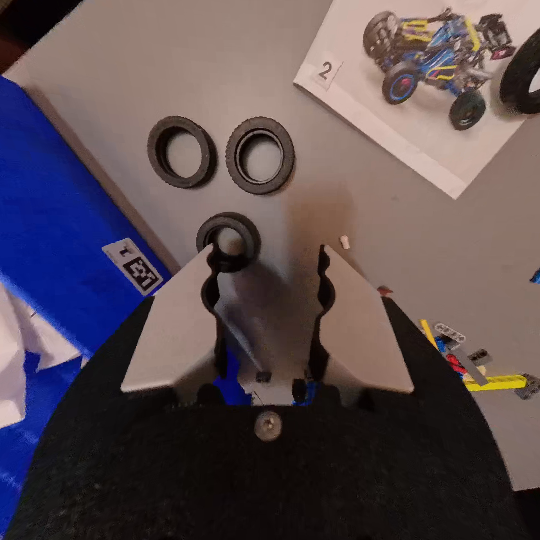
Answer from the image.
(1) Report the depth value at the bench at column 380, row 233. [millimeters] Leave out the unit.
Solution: 172
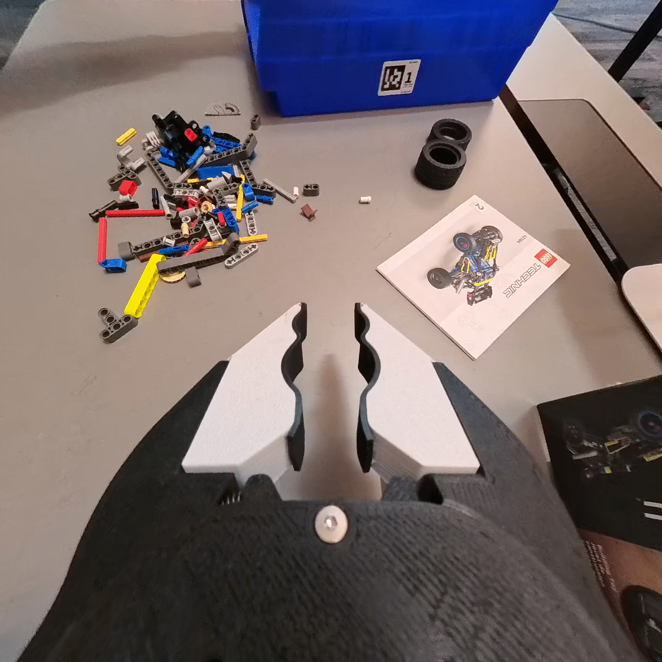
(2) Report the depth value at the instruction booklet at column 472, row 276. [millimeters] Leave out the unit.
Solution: 233
